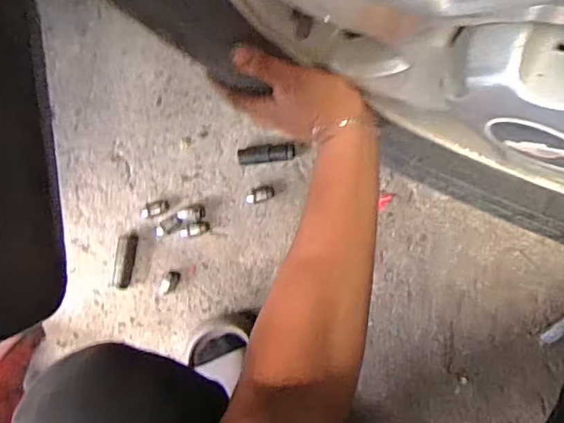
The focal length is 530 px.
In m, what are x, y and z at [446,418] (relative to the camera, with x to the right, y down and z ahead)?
(0.225, 0.283, 0.733)

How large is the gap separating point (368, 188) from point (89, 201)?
498 millimetres

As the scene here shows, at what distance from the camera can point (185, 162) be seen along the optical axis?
0.77 metres

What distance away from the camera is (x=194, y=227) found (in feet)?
2.47

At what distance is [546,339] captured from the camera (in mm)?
705

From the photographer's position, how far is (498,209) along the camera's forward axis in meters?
0.55

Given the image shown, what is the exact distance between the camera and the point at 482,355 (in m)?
0.72

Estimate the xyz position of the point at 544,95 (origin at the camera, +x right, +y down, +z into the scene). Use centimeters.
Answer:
(12.3, -5.4, 25.2)

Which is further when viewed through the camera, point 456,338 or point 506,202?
point 456,338

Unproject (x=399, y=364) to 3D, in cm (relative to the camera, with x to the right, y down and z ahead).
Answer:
(16.1, 21.0, 73.4)

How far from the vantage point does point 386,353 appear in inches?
28.99

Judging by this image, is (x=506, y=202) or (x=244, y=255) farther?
(x=244, y=255)

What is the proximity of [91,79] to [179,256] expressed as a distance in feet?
0.95

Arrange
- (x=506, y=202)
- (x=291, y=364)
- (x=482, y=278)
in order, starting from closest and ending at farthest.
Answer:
(x=291, y=364) → (x=506, y=202) → (x=482, y=278)

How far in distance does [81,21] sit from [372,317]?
596mm

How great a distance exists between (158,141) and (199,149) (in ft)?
0.20

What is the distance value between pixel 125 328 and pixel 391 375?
0.39 m

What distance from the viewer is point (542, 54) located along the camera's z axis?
0.26 meters

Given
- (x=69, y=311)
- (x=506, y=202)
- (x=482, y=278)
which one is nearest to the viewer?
(x=506, y=202)

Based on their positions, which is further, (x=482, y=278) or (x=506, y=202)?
(x=482, y=278)

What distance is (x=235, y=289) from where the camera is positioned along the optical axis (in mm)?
766

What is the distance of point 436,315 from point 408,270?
7.1 centimetres

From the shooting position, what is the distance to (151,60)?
0.76 metres
